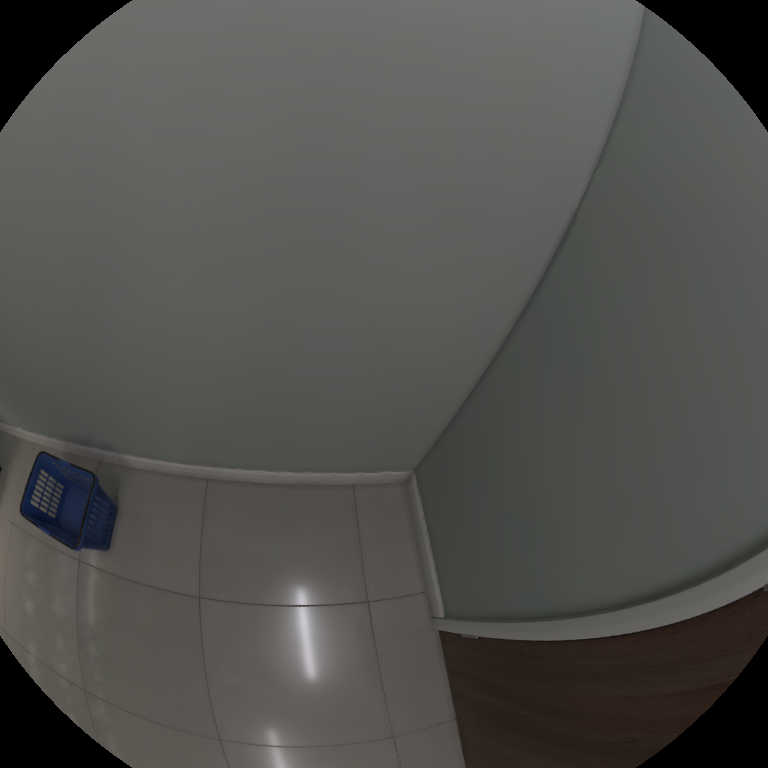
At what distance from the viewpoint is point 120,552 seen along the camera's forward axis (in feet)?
1.839

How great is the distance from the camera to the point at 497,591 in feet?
1.649

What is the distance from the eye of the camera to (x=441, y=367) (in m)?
0.640

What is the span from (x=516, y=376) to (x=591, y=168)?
46.9cm

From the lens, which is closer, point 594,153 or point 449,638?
point 594,153

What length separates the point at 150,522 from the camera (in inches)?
27.47

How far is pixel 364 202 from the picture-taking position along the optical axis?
1.129 feet

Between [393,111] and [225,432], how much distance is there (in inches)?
33.09

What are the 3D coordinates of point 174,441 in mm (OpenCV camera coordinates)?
(-690, 189, 716)

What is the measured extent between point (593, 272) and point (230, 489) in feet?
4.137

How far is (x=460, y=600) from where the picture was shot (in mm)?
635

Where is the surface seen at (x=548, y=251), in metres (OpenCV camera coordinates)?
(0.321, -0.258, 0.431)

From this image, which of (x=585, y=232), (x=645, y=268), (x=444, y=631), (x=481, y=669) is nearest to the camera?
(x=645, y=268)

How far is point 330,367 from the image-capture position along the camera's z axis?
588 mm

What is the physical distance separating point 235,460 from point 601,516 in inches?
40.03

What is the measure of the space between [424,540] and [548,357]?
77.1cm

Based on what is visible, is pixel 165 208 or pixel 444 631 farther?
pixel 444 631

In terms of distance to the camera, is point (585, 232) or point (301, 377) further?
point (301, 377)

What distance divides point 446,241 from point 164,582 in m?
1.299

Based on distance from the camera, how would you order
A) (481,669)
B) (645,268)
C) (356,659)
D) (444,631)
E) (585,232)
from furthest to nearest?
(444,631)
(356,659)
(481,669)
(585,232)
(645,268)

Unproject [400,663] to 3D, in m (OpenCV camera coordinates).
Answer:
(0.057, 0.969, 0.608)

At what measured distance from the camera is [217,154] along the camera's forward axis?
239 mm

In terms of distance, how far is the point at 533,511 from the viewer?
462 millimetres
